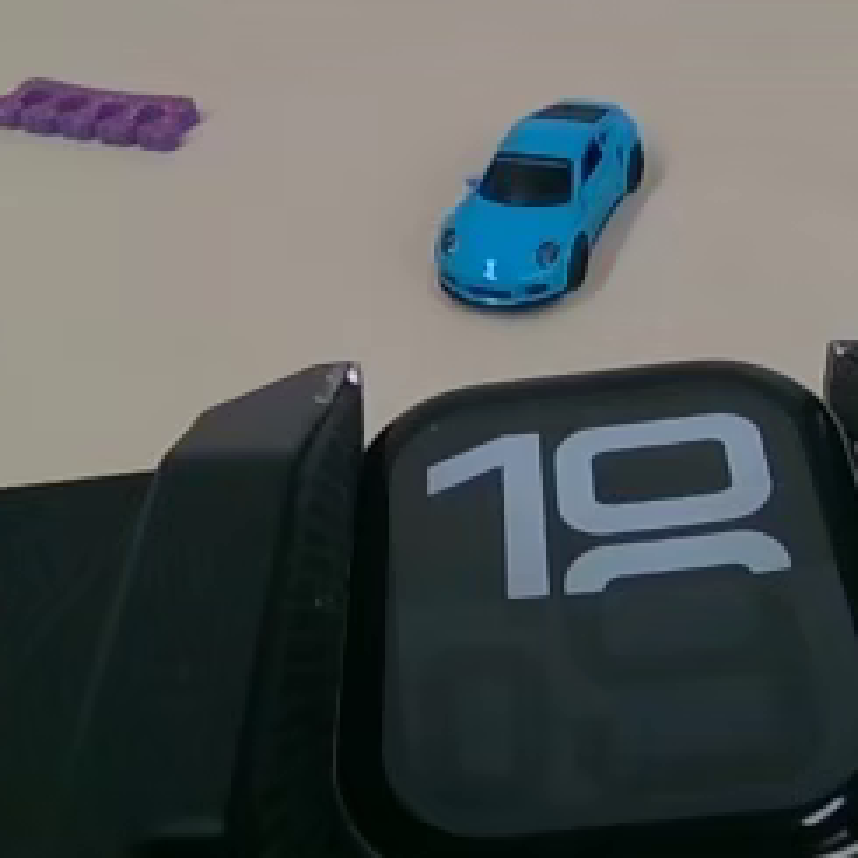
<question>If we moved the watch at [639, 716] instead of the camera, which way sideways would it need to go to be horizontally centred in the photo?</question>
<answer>Left</answer>
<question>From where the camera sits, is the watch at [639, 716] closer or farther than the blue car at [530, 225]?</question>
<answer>Closer</answer>
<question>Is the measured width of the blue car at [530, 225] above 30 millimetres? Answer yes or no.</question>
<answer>Yes</answer>
